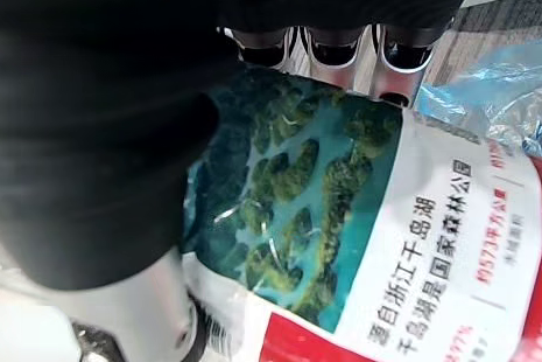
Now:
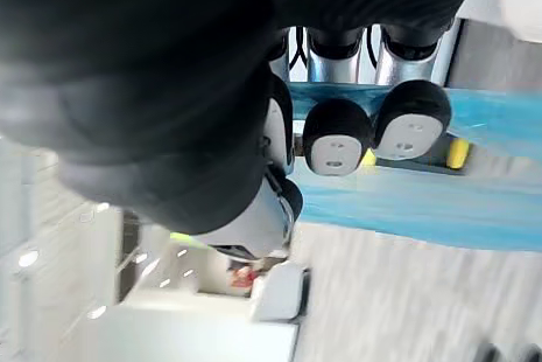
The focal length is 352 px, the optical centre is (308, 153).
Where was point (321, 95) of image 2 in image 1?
moved
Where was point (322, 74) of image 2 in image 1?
moved
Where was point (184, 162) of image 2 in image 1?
on the gripper
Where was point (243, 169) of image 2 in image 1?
on the gripper
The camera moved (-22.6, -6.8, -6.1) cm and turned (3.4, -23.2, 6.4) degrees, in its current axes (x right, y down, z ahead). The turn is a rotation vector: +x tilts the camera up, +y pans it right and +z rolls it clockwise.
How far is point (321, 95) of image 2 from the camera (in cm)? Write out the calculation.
Match in image 1: it moved, so can't triangulate
Depth by eye ≈ 12.1 cm
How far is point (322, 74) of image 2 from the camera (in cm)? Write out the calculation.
Match in image 1: it moved, so can't triangulate
Depth by eye ≈ 12.8 cm
